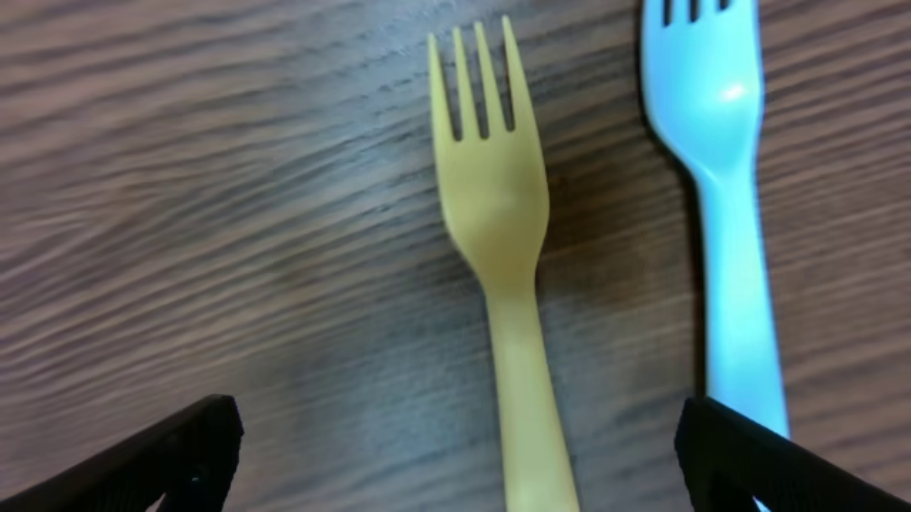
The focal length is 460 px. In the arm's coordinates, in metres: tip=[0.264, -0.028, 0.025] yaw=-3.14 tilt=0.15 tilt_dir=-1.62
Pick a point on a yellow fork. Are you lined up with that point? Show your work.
Yellow fork: at (491, 177)
Where the gripper would land: (450, 345)
Offset right in the picture ≈ 0.009 m
Offset up in the picture ≈ 0.048 m
Picture right, in the arm's axes = (cos(yaw), sin(yaw)) = (cos(-3.14), sin(-3.14)) = (-1.000, -0.002)
Picture up, in the arm's axes = (-sin(yaw), cos(yaw)) = (0.002, -1.000)
Move = offset right · picture right + offset up · picture up = 0.009 · (-1.000, -0.002) + 0.048 · (0.002, -1.000) = (-0.009, -0.048) m
New position = tip + move = (0.264, -0.028) + (-0.009, -0.048) = (0.255, -0.076) m
Length of the move = √((-0.009)² + (-0.048)²) = 0.049 m
Lined up (within 0.02 m)? 0.049 ≥ 0.02, so no
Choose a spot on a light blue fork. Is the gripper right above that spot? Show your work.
Light blue fork: at (703, 51)
Where the gripper would land: (450, 345)
Offset right in the picture ≈ 0.055 m
Offset up in the picture ≈ 0.075 m
Picture right, in the arm's axes = (cos(yaw), sin(yaw)) = (cos(-3.14), sin(-3.14)) = (-1.000, -0.002)
Picture up, in the arm's axes = (-sin(yaw), cos(yaw)) = (0.002, -1.000)
Move = offset right · picture right + offset up · picture up = 0.055 · (-1.000, -0.002) + 0.075 · (0.002, -1.000) = (-0.055, -0.075) m
New position = tip + move = (0.264, -0.028) + (-0.055, -0.075) = (0.209, -0.103) m
Length of the move = √((-0.055)² + (-0.075)²) = 0.093 m
Lined up (within 0.02 m)? 0.093 ≥ 0.02, so no
